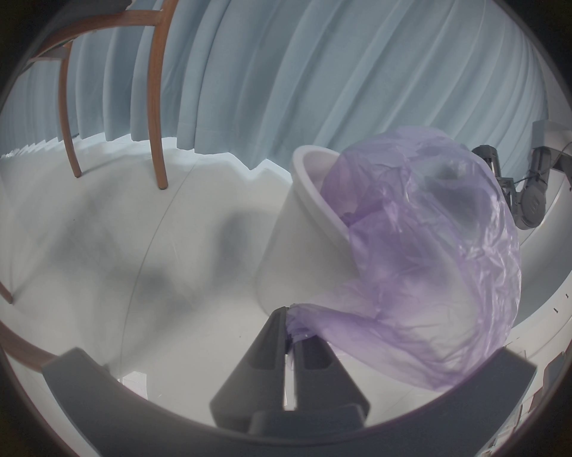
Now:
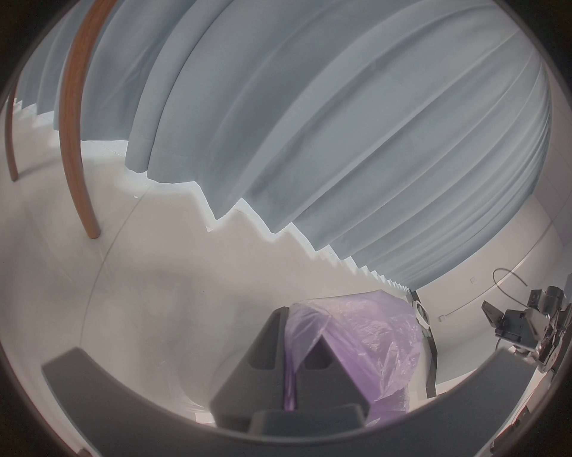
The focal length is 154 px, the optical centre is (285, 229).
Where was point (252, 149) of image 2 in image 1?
[263, 110]
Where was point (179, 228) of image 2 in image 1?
[223, 179]
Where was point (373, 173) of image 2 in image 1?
[364, 109]
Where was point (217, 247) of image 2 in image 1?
[253, 189]
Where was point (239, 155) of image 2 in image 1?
[255, 118]
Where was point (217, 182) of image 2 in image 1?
[245, 143]
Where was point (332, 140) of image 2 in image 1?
[317, 91]
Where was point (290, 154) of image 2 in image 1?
[292, 112]
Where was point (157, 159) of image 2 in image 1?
[200, 136]
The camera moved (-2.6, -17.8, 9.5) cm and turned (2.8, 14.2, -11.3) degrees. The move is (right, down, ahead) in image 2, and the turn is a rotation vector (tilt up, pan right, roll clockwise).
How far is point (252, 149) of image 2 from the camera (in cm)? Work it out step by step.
Match in image 1: (263, 110)
Lens distortion: too large to triangulate
Depth ≈ 26.4 cm
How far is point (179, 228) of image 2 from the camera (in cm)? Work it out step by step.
Match in image 1: (223, 179)
Lens distortion: too large to triangulate
Depth ≈ 31.0 cm
